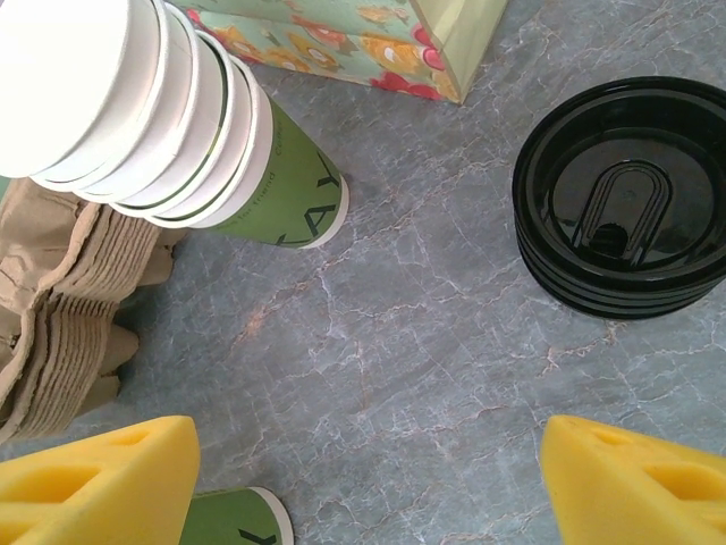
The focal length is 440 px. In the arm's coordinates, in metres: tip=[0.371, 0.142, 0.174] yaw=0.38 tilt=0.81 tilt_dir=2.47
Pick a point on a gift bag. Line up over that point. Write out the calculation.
Gift bag: pixel (420, 48)
Going straight down, the gripper lands at: (509, 395)
Error right in the image ≈ -0.021 m
Error up in the image ≈ 0.175 m
Image right, in the arm's axes = (cos(yaw), sin(yaw)) = (cos(0.38), sin(0.38)) = (0.929, 0.371)
Image up, in the arm's axes = (-sin(yaw), cos(yaw)) = (-0.371, 0.929)
Move = error right · image right + error up · image up = -0.021 · (0.929, 0.371) + 0.175 · (-0.371, 0.929) = (-0.084, 0.155) m
New position = tip + move = (0.371, 0.142) + (-0.084, 0.155) = (0.287, 0.297) m
Length of the move = √((-0.084)² + 0.155²) = 0.176 m
Lined up before moving (within 0.02 m)? 0.176 ≥ 0.02, so no
